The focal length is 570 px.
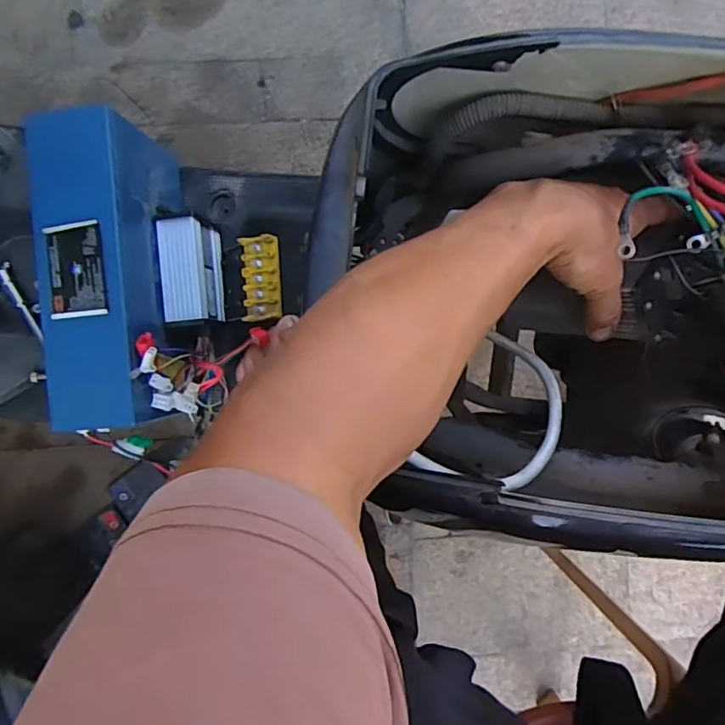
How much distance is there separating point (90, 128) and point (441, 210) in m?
0.301

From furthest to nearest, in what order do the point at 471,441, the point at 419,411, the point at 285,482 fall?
the point at 471,441 > the point at 419,411 > the point at 285,482

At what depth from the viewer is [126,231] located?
0.495m

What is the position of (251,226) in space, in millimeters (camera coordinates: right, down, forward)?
(-117, -144, 598)

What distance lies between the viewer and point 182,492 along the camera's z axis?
187 mm

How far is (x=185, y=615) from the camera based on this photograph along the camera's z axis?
0.156 metres

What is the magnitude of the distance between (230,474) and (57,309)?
14.70 inches

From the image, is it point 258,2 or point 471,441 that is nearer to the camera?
point 471,441

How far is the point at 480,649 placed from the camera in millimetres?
976

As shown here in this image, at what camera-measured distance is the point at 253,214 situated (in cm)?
59.9

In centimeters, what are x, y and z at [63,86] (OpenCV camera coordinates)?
(-47.4, -43.8, 89.8)

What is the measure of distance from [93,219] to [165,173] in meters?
0.115

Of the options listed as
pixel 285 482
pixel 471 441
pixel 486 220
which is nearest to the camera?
pixel 285 482

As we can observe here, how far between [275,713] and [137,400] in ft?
1.278

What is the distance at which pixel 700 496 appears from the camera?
0.364 m

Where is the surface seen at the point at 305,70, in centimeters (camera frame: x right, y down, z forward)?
(-9.3, -47.2, 91.6)

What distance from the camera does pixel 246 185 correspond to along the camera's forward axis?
0.597 m

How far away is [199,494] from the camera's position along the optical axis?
184mm

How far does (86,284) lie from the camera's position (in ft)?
1.573

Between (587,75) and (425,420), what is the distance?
300mm

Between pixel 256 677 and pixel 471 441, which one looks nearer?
pixel 256 677

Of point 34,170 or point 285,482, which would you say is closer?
point 285,482

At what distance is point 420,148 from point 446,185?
0.122ft
